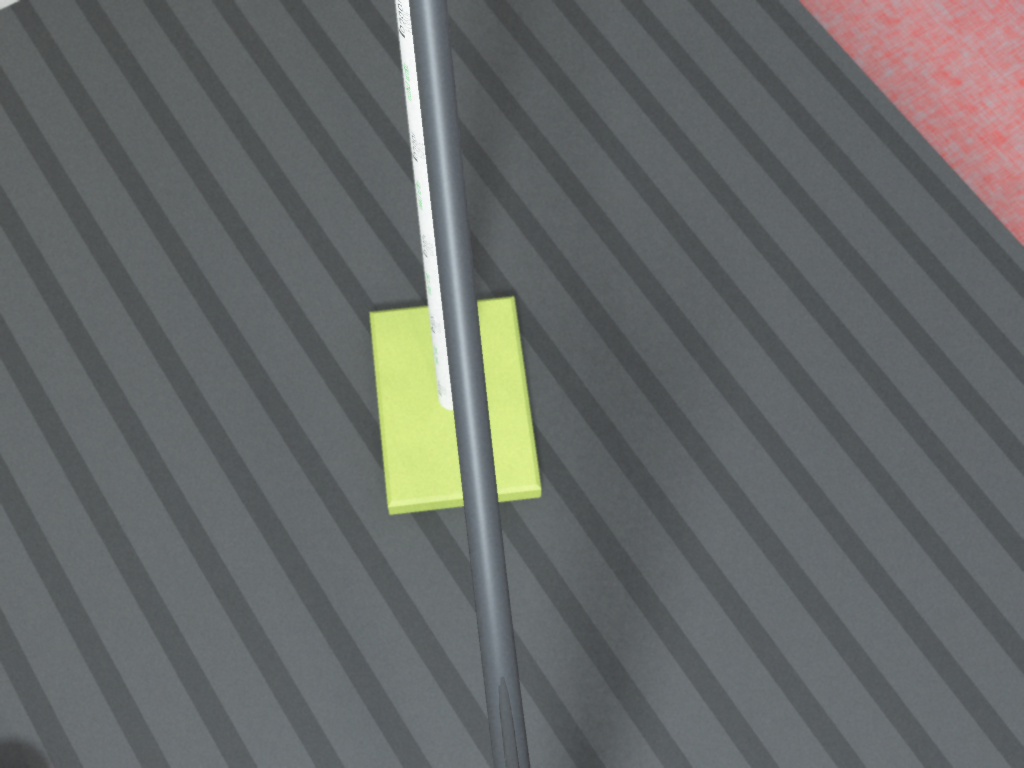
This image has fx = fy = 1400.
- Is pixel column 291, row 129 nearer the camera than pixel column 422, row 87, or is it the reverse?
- Pixel column 422, row 87.
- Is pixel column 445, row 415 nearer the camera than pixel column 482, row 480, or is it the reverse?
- Pixel column 482, row 480.
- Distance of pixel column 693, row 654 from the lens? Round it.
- About 25 inches.
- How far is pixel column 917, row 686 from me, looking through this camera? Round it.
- About 25 inches.
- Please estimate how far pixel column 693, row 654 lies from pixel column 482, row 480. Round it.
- About 13 inches.
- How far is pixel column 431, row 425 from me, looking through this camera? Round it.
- About 26 inches.
